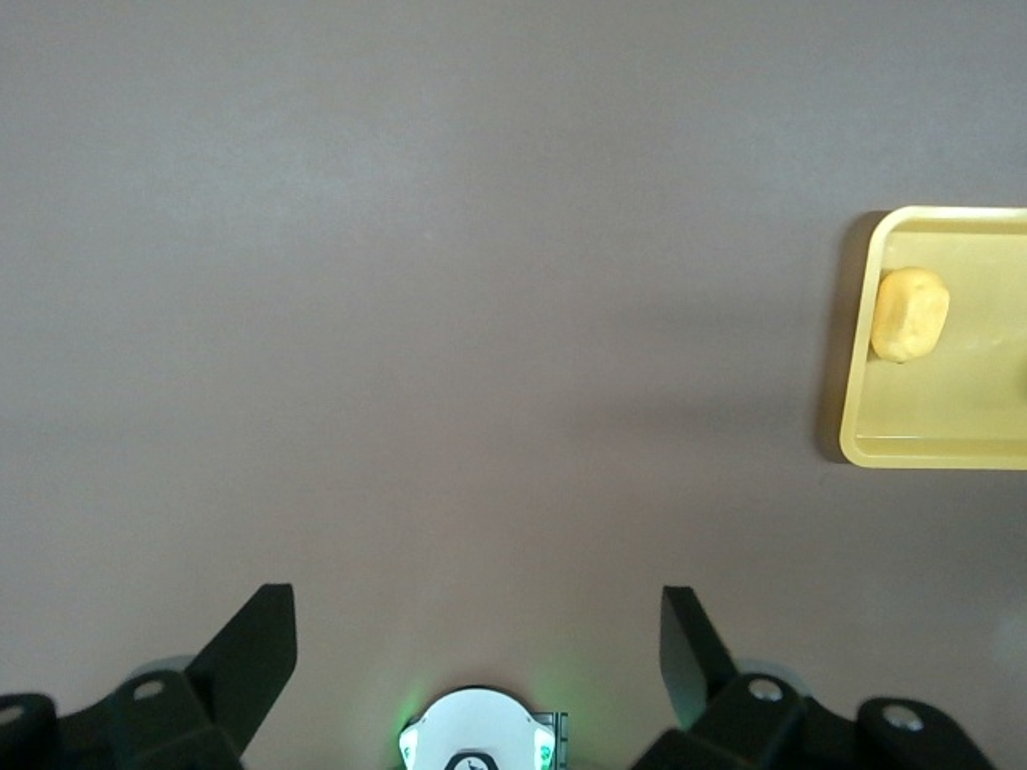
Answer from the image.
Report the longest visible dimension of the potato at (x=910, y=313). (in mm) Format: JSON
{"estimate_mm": 90}
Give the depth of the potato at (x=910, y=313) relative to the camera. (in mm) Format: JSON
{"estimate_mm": 579}
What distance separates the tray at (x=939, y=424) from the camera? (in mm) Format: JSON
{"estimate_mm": 652}
